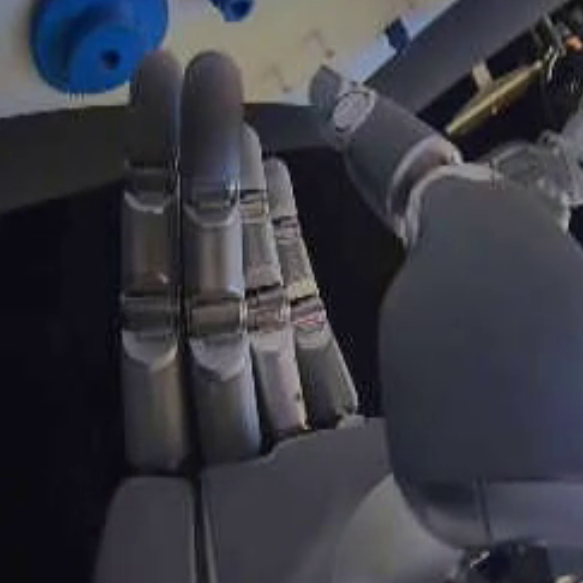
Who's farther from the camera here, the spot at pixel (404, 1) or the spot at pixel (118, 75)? The spot at pixel (404, 1)
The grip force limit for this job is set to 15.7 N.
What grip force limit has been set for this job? The grip force limit is set to 15.7 N.
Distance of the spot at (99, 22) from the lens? 100mm
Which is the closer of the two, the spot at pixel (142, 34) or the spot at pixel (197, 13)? The spot at pixel (142, 34)
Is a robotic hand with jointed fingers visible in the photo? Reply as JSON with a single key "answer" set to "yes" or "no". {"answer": "yes"}
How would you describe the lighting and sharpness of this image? Dim and slightly blurry
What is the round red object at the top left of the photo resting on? The round object at the top left is blue, not red, and it appears to rest on a whitish surface.
